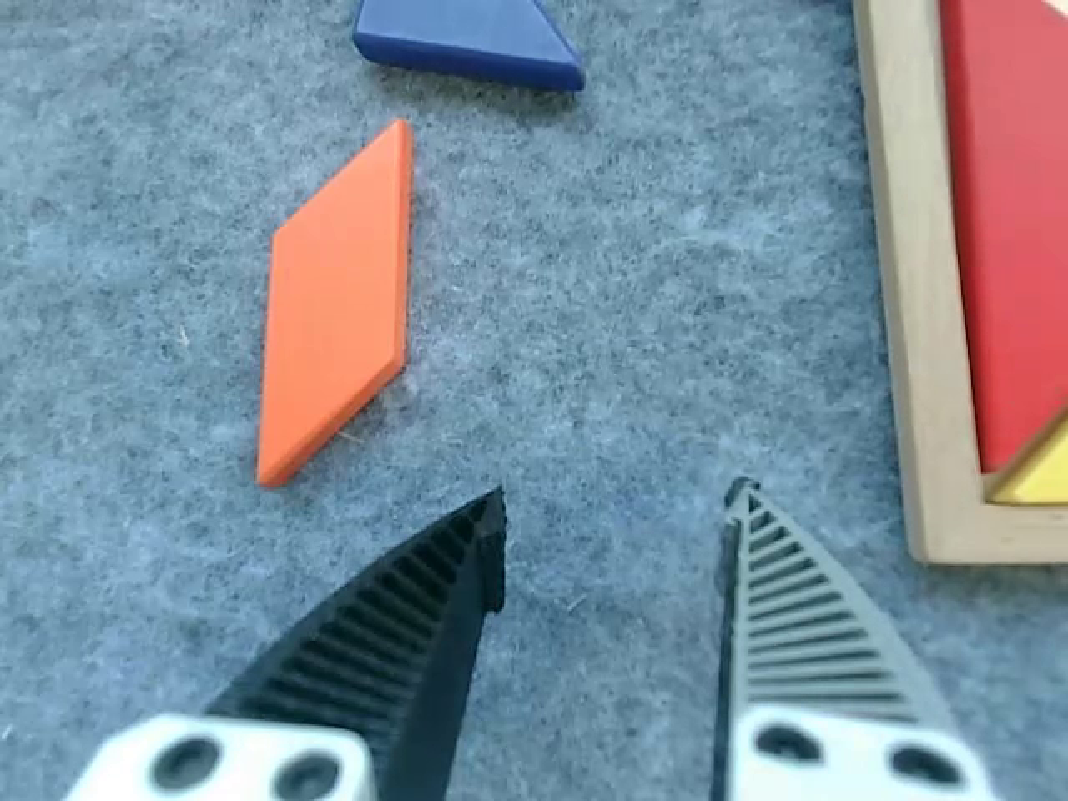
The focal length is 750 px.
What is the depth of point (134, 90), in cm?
16.2
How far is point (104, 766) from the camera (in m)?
0.07
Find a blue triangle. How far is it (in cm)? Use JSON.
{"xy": [494, 40], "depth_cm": 14.3}
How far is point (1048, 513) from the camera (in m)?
0.12
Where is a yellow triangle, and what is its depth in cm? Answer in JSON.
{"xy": [1037, 483], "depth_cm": 12.0}
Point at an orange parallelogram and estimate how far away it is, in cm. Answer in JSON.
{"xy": [339, 254], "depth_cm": 14.2}
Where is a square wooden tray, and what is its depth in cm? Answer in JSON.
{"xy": [955, 526], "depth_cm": 12.1}
